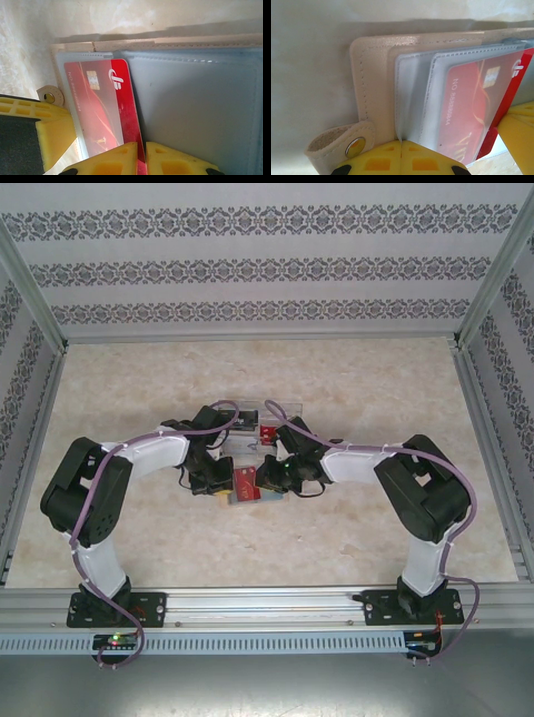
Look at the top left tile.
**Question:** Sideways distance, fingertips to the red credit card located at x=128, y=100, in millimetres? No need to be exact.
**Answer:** 7 millimeters left

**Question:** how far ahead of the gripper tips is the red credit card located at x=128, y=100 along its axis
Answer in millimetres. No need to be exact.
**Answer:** 8 millimeters

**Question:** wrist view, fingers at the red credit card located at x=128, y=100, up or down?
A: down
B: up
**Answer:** B: up

